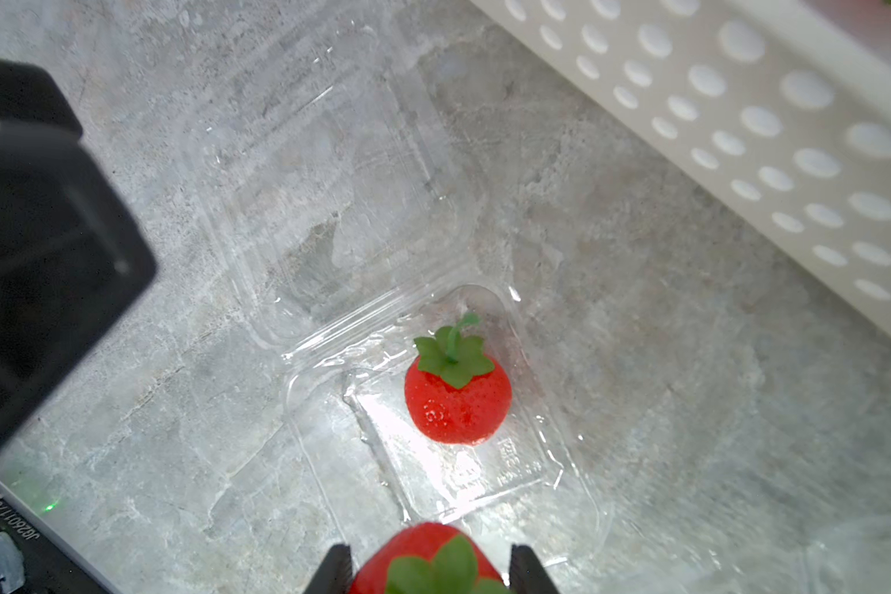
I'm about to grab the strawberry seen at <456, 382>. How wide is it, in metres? approximately 0.037 metres
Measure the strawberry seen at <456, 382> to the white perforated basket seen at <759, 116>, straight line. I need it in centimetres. approximately 10.4 centimetres
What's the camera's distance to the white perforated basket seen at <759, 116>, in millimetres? approximately 88 millimetres
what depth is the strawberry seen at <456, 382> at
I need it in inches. approximately 5.4 inches
